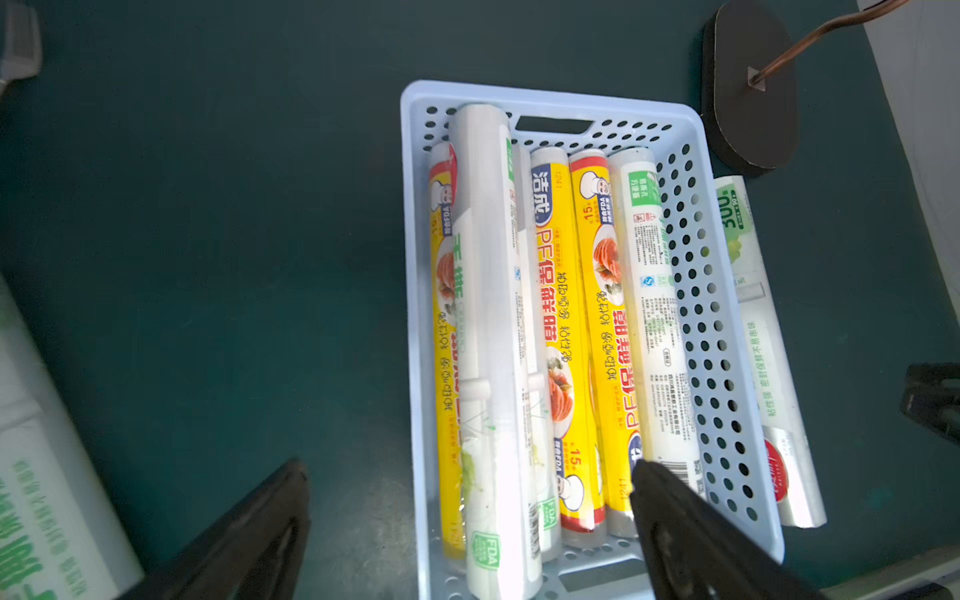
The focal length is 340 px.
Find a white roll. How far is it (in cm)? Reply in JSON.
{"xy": [501, 519], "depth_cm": 19.7}
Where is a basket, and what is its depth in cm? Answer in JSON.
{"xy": [615, 123], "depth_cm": 28.3}
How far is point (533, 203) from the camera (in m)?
0.29
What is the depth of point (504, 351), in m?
0.21
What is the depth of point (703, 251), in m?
0.28
